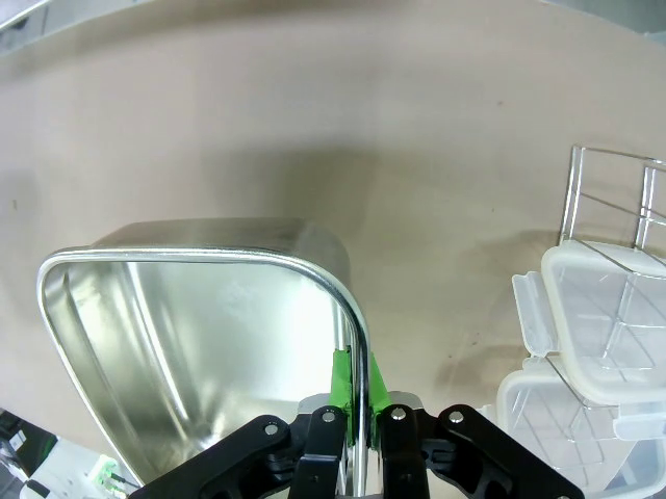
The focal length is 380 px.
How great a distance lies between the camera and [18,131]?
0.31 metres

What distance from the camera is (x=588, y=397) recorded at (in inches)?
6.41

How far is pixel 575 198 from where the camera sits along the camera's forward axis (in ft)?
0.88

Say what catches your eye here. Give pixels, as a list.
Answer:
- thin wire rack (614, 197)

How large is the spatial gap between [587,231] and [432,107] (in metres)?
0.17

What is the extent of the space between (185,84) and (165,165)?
0.07 m

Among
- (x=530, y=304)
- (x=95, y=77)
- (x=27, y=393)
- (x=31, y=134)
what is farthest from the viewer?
(x=27, y=393)

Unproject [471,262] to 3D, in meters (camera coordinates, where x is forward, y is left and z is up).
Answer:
(0.298, -0.116, -0.003)

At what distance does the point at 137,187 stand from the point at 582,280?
0.42 metres

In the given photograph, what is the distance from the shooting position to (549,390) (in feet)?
1.08

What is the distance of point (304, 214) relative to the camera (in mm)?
304

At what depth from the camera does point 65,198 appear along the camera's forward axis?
32.8 cm

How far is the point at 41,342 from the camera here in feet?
1.33

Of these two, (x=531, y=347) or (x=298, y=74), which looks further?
(x=298, y=74)

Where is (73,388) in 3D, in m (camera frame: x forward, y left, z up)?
(0.424, 0.368, -0.185)

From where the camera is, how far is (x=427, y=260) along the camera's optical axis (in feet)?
0.99

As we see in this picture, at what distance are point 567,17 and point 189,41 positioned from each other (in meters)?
0.32

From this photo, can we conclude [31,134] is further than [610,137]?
Yes
